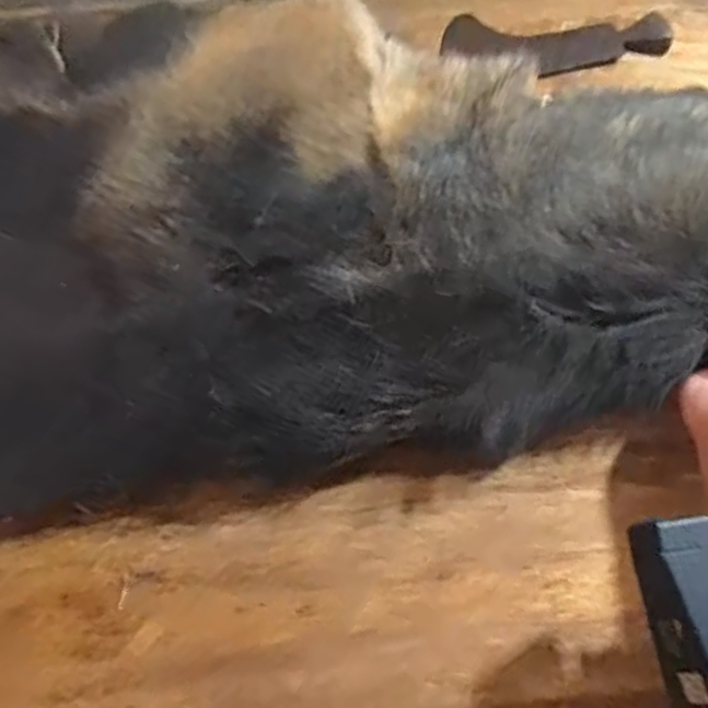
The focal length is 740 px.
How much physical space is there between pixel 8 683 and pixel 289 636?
12.3 centimetres

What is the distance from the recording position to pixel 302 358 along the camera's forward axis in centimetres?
35.3

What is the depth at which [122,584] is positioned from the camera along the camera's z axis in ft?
1.243

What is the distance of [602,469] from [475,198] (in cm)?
15.4

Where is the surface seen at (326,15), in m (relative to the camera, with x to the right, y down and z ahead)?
(-0.014, -0.208, 0.449)

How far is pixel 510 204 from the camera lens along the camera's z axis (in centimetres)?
37.3

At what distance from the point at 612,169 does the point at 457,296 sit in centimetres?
11.2

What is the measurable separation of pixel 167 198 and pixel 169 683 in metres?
0.231

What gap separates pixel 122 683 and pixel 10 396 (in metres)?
0.142

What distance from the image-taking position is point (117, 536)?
39.3 centimetres

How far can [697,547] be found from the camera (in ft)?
0.877

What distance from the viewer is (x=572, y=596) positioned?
345 millimetres

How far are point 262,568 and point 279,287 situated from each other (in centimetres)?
13.7

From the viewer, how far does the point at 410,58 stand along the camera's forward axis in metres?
0.426

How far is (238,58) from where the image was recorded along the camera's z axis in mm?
449

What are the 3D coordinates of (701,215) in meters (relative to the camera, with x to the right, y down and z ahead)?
(0.170, -0.068, 0.335)

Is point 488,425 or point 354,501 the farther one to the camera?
point 354,501

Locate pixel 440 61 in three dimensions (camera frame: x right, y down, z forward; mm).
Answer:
(53, -173, 424)

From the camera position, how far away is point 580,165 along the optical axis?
0.377 meters
